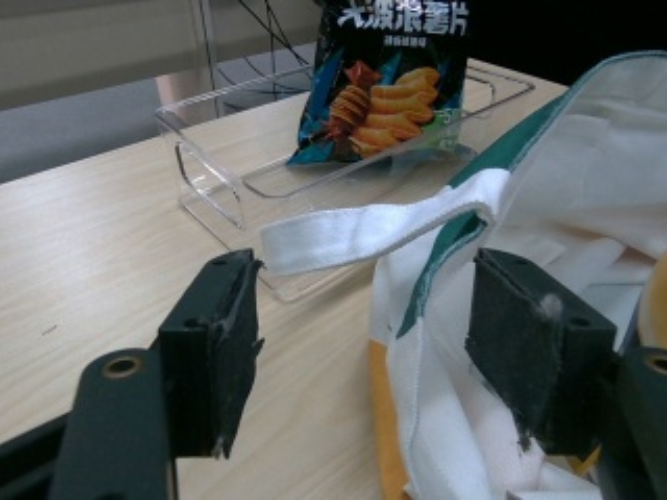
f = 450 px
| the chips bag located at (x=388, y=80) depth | 34 cm |
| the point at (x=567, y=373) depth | 7 cm |
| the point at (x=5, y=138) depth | 177 cm |
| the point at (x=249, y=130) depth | 40 cm |
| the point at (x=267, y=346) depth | 25 cm |
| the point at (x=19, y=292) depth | 28 cm |
